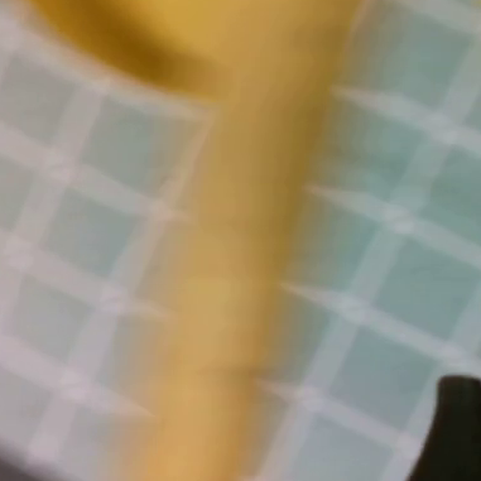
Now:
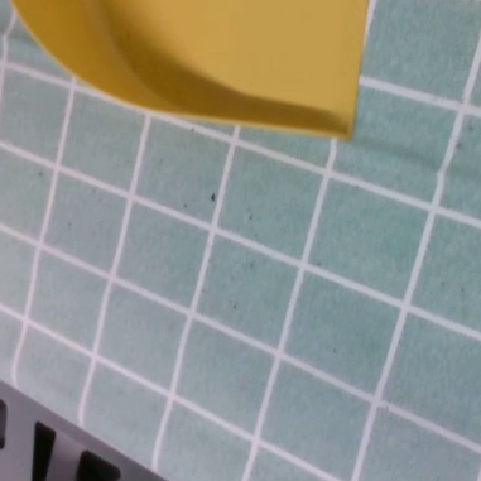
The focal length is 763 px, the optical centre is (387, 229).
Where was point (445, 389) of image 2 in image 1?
[366, 385]
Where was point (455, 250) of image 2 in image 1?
[388, 260]
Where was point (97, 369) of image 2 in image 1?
out of view
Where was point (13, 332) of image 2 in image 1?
out of view
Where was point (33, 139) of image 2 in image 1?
out of view
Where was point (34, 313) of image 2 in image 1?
out of view
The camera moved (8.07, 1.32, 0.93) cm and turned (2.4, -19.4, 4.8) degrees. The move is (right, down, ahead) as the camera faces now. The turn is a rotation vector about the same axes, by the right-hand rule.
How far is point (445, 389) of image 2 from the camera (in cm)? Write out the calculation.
Same point in image 1: (366, 385)
Lens distortion: small
Without the rotation = (366, 385) rotated by (-2.4, 19.4, -4.8) degrees = (649, 418)
Shift in x = 649 - 445 = 204 px
Pixels from centre = 649 - 387 = 262 px
Depth = (focal length * move right - pixels from centre * move ahead) / shift = (763 * 8.07 - 262 * 0.93) / 204 = (6157.41 - 243.66) / 204 = 5913.75 / 204 = 29.0 cm
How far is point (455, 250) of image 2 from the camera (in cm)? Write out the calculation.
Same point in image 1: (388, 260)
Lens distortion: small
Without the rotation = (388, 260) rotated by (-2.4, 19.4, -4.8) degrees = (661, 284)
Shift in x = 661 - 455 = 206 px
Pixels from centre = 661 - 387 = 274 px
Depth = (focal length * move right - pixels from centre * move ahead) / shift = (763 * 8.07 - 274 * 0.93) / 206 = (6157.41 - 254.82) / 206 = 5902.59 / 206 = 28.7 cm
